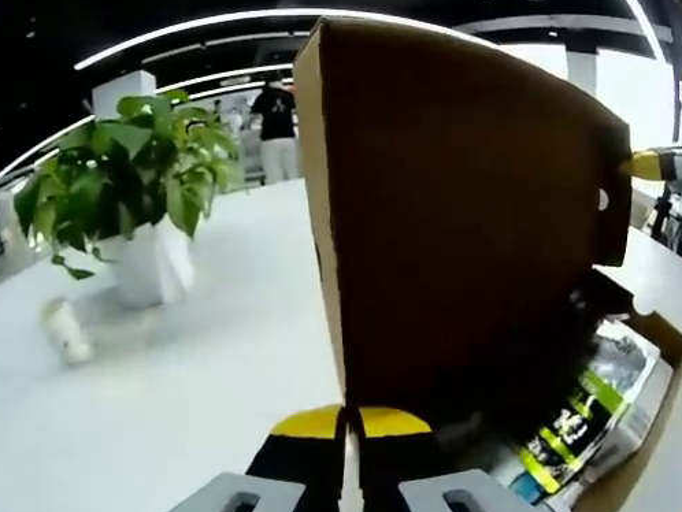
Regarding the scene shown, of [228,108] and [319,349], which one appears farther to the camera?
[228,108]

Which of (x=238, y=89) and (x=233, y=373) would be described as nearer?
(x=233, y=373)

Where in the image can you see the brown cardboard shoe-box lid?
(466,208)

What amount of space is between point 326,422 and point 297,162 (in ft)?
9.289

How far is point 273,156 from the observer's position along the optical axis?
2.612m

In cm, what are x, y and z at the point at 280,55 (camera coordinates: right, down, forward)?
(-130.2, -421.5, 492.5)

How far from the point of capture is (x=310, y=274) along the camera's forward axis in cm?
42.6

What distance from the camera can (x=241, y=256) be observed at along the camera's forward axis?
495 mm

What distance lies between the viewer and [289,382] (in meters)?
0.255

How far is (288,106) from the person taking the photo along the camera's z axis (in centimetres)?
245.8

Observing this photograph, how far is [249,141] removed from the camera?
2665 millimetres

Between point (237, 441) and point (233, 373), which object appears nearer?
point (237, 441)

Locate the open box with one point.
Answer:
[610,505]

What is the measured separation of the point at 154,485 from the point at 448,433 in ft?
0.814

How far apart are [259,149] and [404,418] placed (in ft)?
9.527

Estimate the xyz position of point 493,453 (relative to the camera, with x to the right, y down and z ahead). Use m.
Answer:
(0.105, 0.135, 0.145)

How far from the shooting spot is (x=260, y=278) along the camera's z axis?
42.4cm

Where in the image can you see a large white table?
(111,415)

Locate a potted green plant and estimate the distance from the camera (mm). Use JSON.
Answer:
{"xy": [130, 182], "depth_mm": 270}

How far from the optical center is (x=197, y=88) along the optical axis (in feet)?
16.745

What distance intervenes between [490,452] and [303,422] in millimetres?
152
